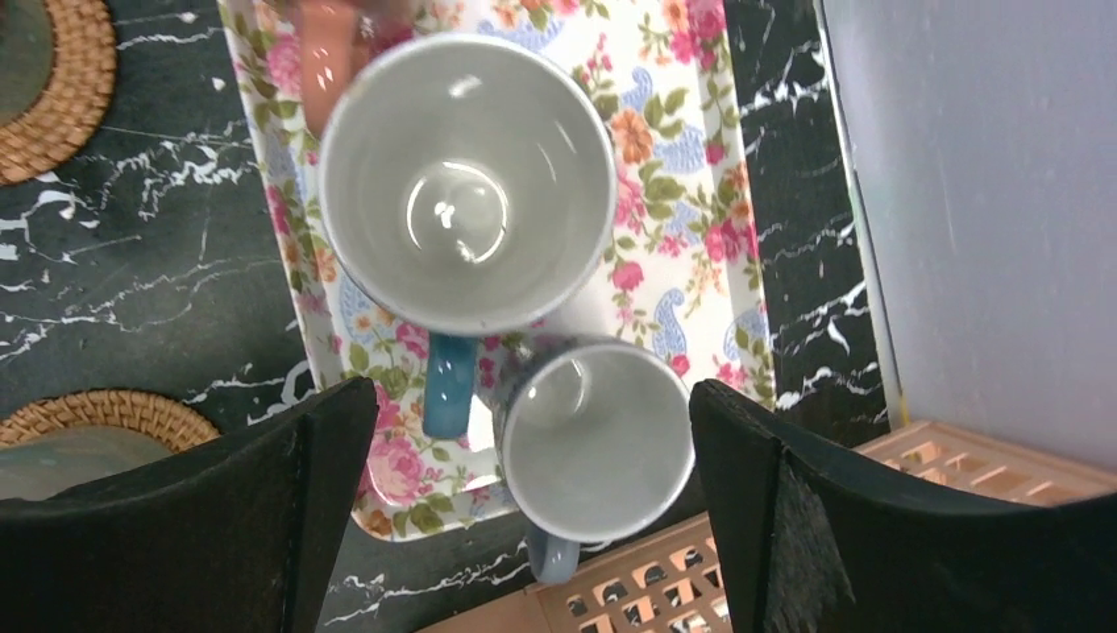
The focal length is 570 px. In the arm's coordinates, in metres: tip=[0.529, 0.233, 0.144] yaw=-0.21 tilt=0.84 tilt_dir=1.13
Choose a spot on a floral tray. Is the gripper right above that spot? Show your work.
Floral tray: at (672, 296)
Going straight down, the gripper lands at: (476, 346)
Gap right in the picture ≈ 0.098 m
Gap up in the picture ≈ 0.023 m
Picture right, in the arm's axes = (cos(yaw), sin(yaw)) = (cos(-0.21), sin(-0.21)) = (0.978, -0.208)
Picture up, in the arm's axes = (-sin(yaw), cos(yaw)) = (0.208, 0.978)
Move = gap right × picture right + gap up × picture up = 0.098 × (0.978, -0.208) + 0.023 × (0.208, 0.978) = (0.101, 0.002) m
New position = tip + move = (0.529, 0.233) + (0.101, 0.002) = (0.630, 0.235) m
Distance to move = √(0.101² + 0.002²) = 0.101 m
Lined up (within 0.02 m)? 0.101 ≥ 0.02, so no
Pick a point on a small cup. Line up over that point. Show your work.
Small cup: at (466, 172)
Going straight down, the gripper lands at: (476, 346)
Gap right in the picture ≈ -0.003 m
Gap up in the picture ≈ 0.078 m
Picture right, in the arm's axes = (cos(yaw), sin(yaw)) = (cos(-0.21), sin(-0.21)) = (0.978, -0.208)
Picture up, in the arm's axes = (-sin(yaw), cos(yaw)) = (0.208, 0.978)
Move = gap right × picture right + gap up × picture up = -0.003 × (0.978, -0.208) + 0.078 × (0.208, 0.978) = (0.013, 0.077) m
New position = tip + move = (0.529, 0.233) + (0.013, 0.077) = (0.542, 0.310) m
Distance to move = √(0.013² + 0.077²) = 0.078 m
Lined up to begin with (within 0.02 m)? 0.078 ≥ 0.02, so no
